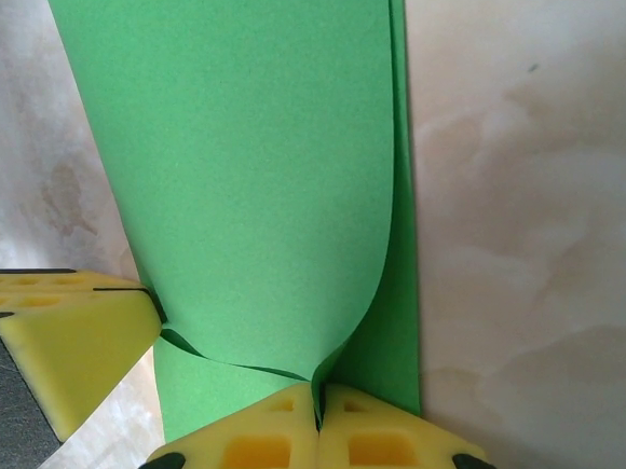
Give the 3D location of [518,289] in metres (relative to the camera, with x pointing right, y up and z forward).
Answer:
(0.030, -0.008, 0.061)

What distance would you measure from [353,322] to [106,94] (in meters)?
0.093

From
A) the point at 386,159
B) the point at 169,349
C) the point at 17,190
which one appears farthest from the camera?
the point at 17,190

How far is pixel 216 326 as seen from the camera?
0.378 feet

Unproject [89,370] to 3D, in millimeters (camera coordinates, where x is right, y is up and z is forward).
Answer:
(-58, -36, 110)

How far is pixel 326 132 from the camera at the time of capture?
74 millimetres

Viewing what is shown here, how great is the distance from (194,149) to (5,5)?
112 mm

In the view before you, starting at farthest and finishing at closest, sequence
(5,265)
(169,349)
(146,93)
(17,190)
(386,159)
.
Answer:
(5,265)
(17,190)
(169,349)
(146,93)
(386,159)

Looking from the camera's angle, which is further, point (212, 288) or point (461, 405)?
point (212, 288)

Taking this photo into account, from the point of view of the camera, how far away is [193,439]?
67 millimetres

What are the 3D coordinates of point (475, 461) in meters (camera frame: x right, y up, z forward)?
(0.023, -0.033, 0.059)

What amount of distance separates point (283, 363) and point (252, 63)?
0.067 meters

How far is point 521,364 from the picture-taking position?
63 millimetres

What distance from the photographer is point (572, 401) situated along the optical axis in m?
0.060

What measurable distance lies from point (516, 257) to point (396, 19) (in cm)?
3.8

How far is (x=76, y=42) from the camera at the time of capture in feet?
0.401

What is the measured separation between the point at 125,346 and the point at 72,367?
0.015m

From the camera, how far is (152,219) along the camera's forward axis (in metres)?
0.121

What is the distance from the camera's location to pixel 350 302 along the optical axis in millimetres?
82

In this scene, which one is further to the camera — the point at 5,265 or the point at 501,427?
the point at 5,265

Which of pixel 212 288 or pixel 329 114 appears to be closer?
pixel 329 114

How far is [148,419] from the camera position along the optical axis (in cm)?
16.8

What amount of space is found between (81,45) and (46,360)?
0.086 m
